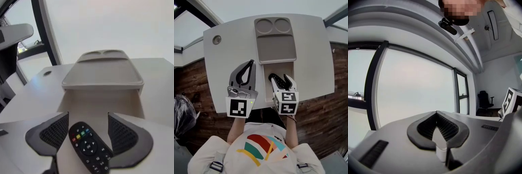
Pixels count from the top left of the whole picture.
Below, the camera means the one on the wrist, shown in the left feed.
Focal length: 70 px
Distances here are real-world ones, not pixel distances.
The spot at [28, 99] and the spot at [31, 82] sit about 5.5 inches from each other.
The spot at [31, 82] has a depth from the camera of 14.7 inches.
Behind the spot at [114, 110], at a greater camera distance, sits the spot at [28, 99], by 2.8 inches.
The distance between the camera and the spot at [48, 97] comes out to 10.8 inches.
